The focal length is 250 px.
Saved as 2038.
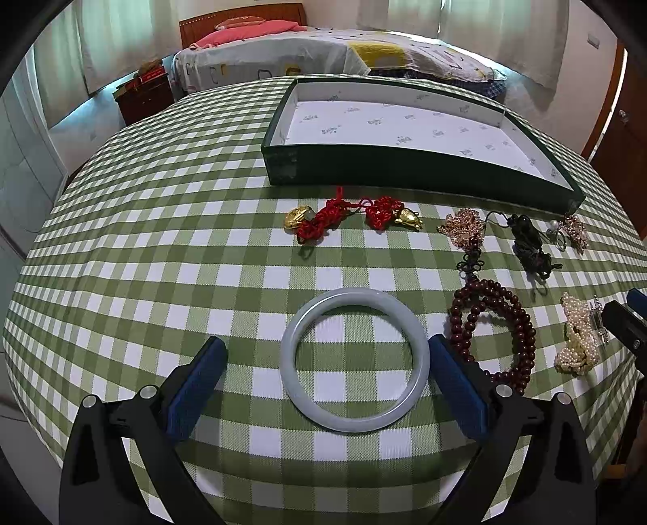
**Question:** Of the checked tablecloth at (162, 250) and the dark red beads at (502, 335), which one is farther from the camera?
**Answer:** The checked tablecloth.

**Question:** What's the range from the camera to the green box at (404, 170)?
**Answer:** ~159 millimetres.

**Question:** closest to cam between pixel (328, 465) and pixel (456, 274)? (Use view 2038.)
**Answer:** Pixel (328, 465).

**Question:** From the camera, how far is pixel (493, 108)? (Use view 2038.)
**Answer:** ~256 millimetres.

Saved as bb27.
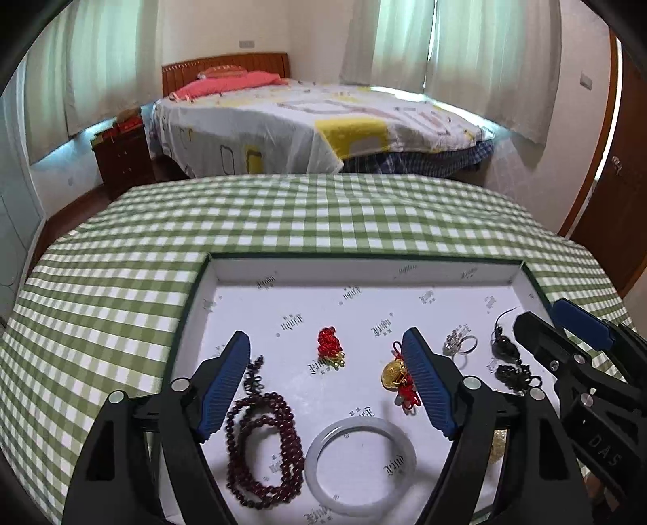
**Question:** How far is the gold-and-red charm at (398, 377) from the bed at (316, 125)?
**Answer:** ~451 millimetres.

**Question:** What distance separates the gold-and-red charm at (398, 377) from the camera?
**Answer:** ~154 millimetres.

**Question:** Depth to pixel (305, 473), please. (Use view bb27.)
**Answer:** ~109 millimetres.

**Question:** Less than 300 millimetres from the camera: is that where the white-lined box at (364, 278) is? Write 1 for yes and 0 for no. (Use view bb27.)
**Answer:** 1

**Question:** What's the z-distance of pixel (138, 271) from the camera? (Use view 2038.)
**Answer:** ~136 millimetres.

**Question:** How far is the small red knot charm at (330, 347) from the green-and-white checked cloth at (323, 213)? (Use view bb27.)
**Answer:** ~186 millimetres.

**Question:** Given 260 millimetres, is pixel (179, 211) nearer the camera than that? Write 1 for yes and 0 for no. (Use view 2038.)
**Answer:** 1

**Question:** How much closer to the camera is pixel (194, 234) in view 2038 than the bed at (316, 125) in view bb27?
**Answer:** 270 millimetres.

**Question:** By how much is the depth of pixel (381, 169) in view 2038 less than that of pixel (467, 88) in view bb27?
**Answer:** 872 millimetres.

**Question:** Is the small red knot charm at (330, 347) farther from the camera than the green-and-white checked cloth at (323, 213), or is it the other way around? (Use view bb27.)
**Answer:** The green-and-white checked cloth.

